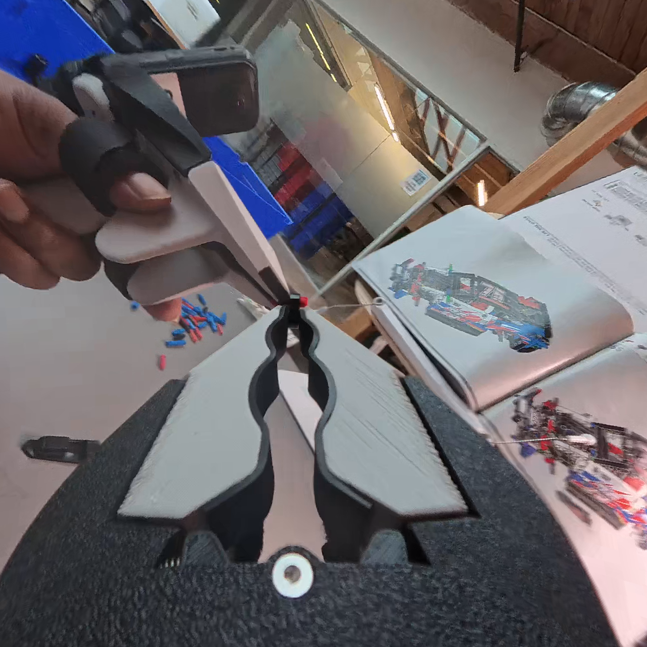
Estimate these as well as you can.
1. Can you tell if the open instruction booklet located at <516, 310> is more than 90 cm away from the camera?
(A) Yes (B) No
(B) No
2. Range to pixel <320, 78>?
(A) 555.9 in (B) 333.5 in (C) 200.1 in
(C) 200.1 in
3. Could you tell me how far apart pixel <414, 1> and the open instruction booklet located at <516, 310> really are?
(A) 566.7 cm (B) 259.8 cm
(A) 566.7 cm
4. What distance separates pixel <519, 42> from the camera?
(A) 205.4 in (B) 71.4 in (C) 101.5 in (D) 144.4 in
(D) 144.4 in
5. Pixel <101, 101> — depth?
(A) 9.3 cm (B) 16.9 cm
(B) 16.9 cm
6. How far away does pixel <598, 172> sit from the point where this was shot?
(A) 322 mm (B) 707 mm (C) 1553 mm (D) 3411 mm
(D) 3411 mm
